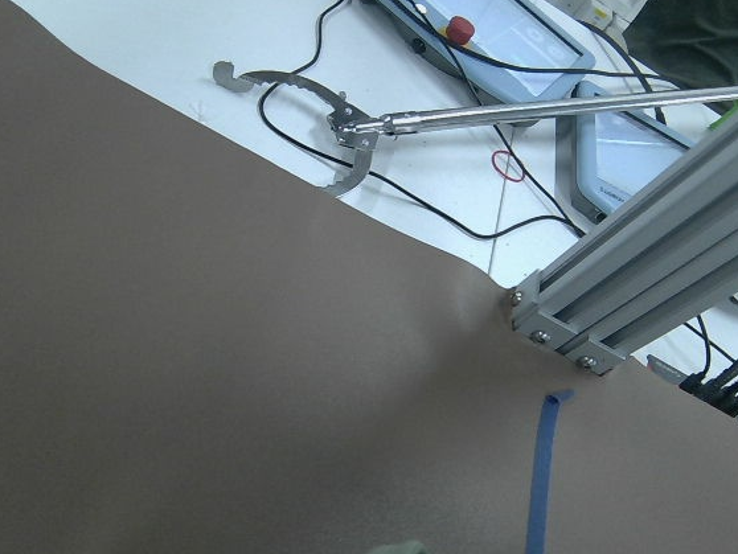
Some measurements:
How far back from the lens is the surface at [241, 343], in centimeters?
about 27.7 cm
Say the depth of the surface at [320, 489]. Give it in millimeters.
about 254 mm
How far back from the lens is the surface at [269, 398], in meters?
about 0.268 m
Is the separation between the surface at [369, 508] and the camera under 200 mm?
no
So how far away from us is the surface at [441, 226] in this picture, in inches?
about 21.9 in
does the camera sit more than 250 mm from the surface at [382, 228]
yes
